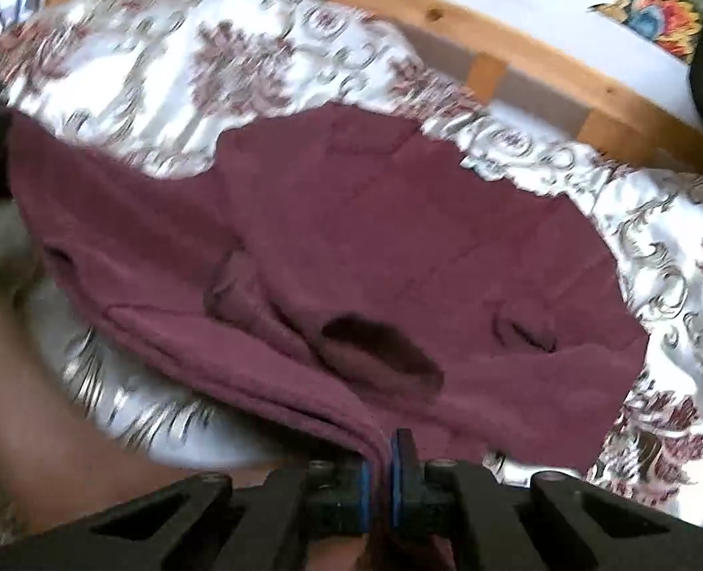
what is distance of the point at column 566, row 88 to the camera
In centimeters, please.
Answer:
64.2cm.
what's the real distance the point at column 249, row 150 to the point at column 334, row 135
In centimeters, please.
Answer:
11.0cm.
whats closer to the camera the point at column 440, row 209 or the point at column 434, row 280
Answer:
The point at column 434, row 280.
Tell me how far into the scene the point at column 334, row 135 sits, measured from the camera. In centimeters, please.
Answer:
54.4cm.
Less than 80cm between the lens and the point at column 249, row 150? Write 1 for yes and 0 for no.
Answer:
1
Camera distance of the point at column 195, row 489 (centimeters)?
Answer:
7.9cm.
